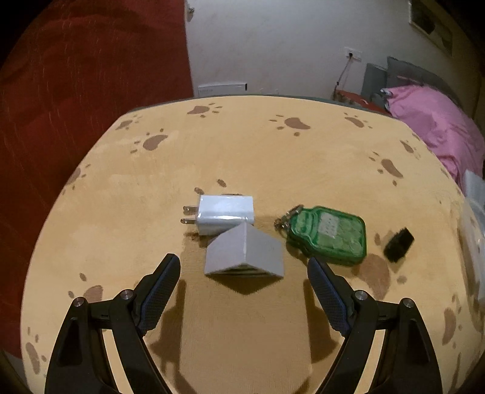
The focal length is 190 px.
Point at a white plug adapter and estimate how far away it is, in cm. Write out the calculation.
Location: (223, 214)
Edges: (194, 215), (254, 215)
Apparent size = 254 - 194 = 60 px
Physical size ≈ 4.5 cm
Distance from the camera = focal length * physical size / apparent size = 190 * 4.5 / 60 = 14.2 cm
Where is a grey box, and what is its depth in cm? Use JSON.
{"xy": [244, 253], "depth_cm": 11.1}
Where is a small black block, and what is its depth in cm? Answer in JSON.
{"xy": [399, 241], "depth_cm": 11.8}
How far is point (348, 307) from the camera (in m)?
0.064
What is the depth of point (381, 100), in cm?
105.4
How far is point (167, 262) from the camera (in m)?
0.100
